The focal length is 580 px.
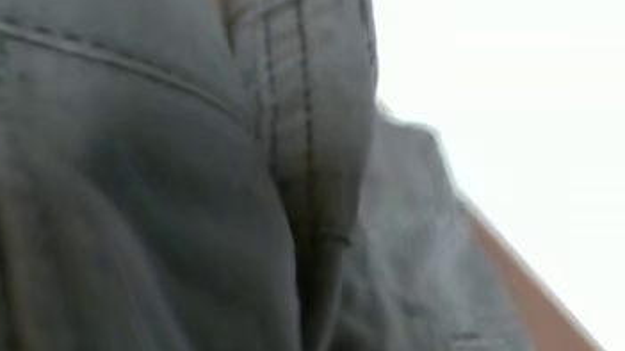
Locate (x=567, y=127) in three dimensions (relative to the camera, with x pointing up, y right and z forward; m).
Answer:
(0.033, 0.182, 0.452)

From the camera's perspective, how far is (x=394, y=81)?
1.717ft

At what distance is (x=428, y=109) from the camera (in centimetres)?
51.4

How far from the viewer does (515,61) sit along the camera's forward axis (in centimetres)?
45.8

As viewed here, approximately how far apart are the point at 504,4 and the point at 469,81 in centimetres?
6.0

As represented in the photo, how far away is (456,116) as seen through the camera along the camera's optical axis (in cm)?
50.0

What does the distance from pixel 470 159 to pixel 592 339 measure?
179mm

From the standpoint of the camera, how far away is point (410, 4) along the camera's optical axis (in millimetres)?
492

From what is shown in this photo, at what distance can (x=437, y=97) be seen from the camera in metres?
0.505

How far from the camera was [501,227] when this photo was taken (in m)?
0.510

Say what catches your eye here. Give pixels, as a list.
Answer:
- grey fabric (123,269)

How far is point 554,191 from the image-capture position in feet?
1.550

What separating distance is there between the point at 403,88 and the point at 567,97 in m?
0.129

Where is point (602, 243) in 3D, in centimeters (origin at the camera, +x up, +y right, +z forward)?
(-5.3, 21.7, 46.6)

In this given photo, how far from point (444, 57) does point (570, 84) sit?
3.71 inches

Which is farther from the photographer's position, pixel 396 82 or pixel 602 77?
pixel 396 82
